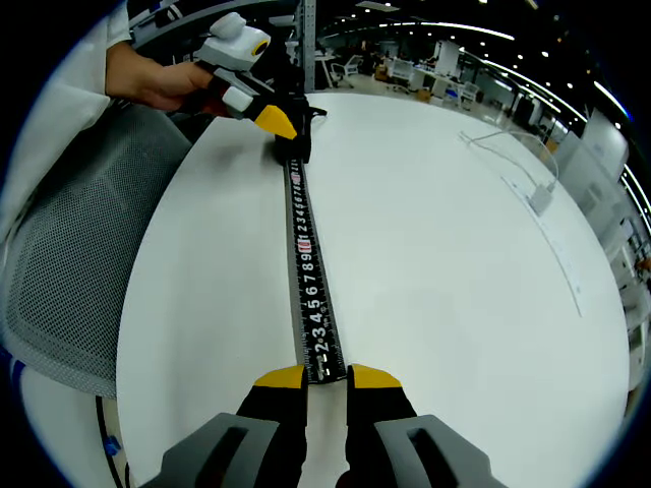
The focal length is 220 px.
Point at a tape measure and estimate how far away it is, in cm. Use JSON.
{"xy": [310, 295], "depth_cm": 14.4}
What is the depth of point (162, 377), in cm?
11.2
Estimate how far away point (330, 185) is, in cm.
22.0
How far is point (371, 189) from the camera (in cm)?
21.8
